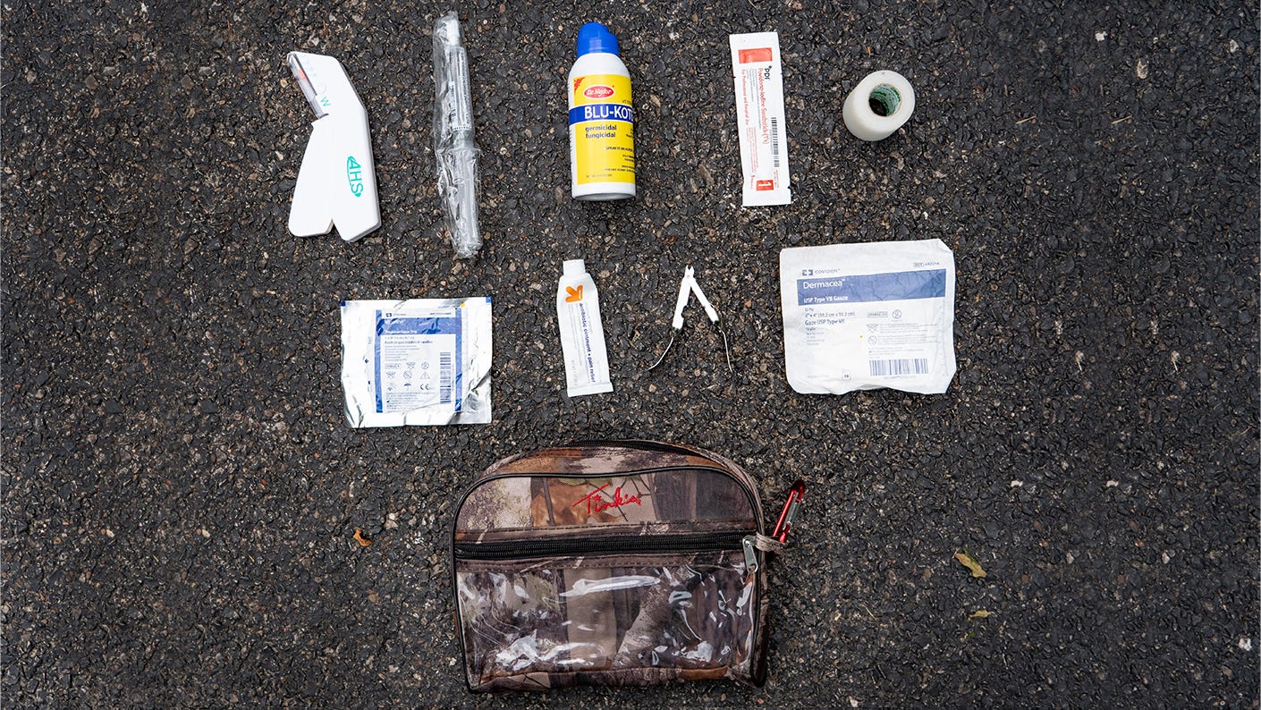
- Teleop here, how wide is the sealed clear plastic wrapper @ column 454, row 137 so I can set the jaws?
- The span of the sealed clear plastic wrapper @ column 454, row 137 from edge to edge is 31 mm.
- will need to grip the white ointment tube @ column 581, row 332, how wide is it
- The physical width of the white ointment tube @ column 581, row 332 comes out to 35 mm.
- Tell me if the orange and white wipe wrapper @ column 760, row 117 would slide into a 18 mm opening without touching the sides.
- No.
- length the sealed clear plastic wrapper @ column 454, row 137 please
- The true length of the sealed clear plastic wrapper @ column 454, row 137, not its pixel size, is 198 mm.
